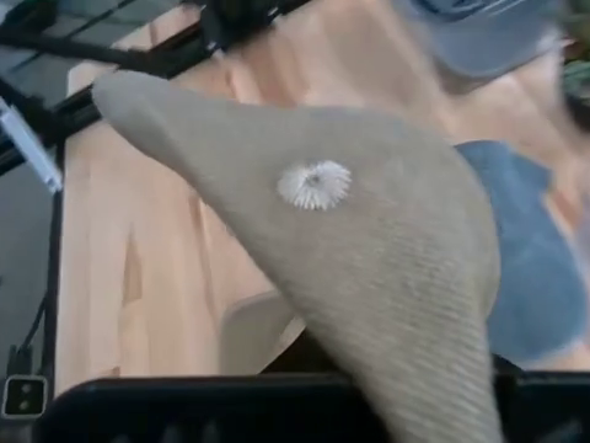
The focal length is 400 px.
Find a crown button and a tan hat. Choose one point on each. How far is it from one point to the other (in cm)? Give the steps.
Crown button: at (315, 185), depth ≈ 7.1 cm
Tan hat: at (361, 234), depth ≈ 6.7 cm
Offset in the image plane ≈ 1.2 cm
Depth offset = 7.1 - 6.7 = 0.4 cm
Distance = √(offset in the image plane² + depth offset²) = √(1.2² + 0.4²) = 1.3 cm
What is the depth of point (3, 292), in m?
1.74
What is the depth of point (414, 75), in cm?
48.1
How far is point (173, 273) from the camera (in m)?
0.47
